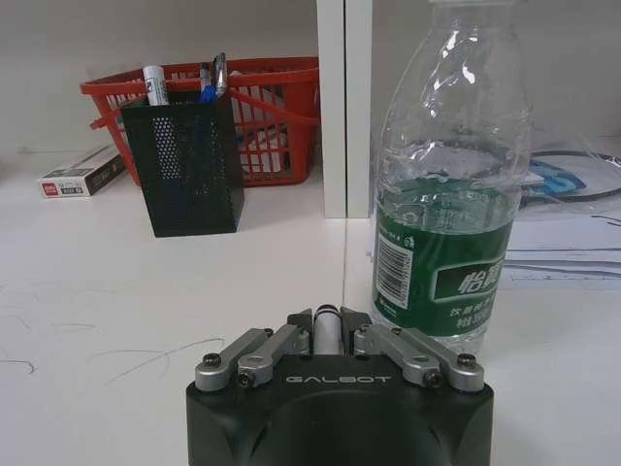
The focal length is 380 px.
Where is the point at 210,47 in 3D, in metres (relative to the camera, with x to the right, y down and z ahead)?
(-0.130, -0.256, 0.510)

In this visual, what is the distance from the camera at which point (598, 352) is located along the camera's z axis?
0.21 meters

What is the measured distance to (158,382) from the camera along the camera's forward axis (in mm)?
207

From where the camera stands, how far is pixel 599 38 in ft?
1.45

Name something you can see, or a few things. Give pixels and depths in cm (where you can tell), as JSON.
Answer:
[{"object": "pen", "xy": [327, 325]}, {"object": "bottle", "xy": [449, 194], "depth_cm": 16.1}]

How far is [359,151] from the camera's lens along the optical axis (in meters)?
0.34

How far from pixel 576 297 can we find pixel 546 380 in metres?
0.08

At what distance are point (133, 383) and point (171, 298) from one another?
0.241ft

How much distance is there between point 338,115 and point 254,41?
0.842 ft

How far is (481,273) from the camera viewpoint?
0.584ft

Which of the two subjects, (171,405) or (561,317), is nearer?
(171,405)

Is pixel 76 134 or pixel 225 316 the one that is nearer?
pixel 225 316

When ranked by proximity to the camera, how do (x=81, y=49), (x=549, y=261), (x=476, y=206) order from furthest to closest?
(x=81, y=49), (x=549, y=261), (x=476, y=206)

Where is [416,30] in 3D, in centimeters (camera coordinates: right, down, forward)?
(14.0, -26.0, 47.6)

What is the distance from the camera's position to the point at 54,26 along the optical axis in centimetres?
51.9

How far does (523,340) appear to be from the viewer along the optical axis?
22.1 centimetres

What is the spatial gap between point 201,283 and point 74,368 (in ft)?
0.32

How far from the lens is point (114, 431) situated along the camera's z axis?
0.599 ft
